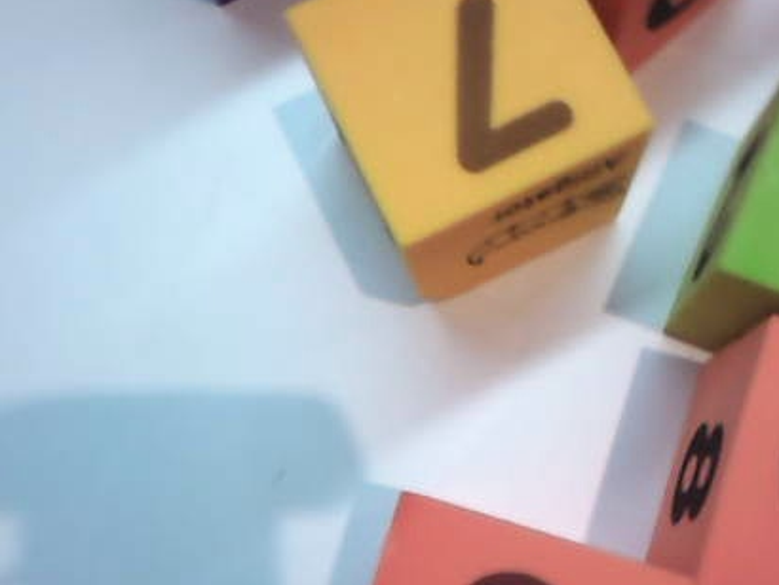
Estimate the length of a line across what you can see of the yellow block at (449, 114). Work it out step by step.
True span ≈ 4.9 cm
Edge pixels: (356, 161), (604, 37)
Apparent span = √((604 − 356)² + (161 − 37)²) = 277 px
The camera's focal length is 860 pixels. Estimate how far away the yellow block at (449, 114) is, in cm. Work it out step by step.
Depth = focal length × true span / apparent span = 860 × 4.9 / 277 = 15.2 cm
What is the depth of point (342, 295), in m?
0.20
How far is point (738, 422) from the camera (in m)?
0.14
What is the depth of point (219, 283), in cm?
20.1
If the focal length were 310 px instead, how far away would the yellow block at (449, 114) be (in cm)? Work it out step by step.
Depth = focal length × true span / apparent span = 310 × 4.9 / 277 = 5.5 cm
